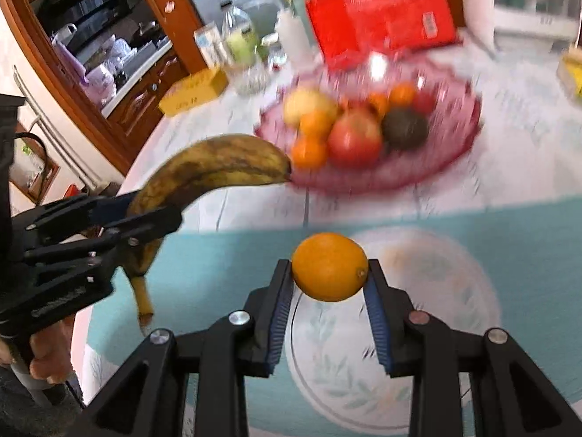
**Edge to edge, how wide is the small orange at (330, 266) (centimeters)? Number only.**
3.2

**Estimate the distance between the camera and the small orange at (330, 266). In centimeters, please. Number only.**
10.5

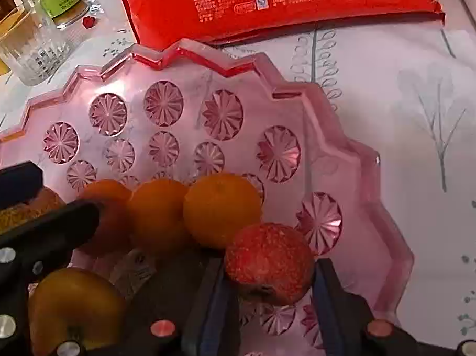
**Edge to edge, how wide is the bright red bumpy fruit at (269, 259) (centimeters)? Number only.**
3.2

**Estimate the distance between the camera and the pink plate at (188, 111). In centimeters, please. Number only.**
19.3

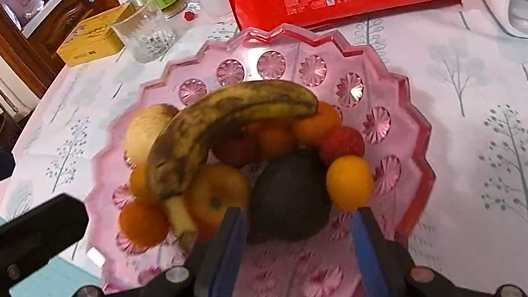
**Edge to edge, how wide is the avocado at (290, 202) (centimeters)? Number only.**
5.4

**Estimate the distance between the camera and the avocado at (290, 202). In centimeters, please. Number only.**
20.0

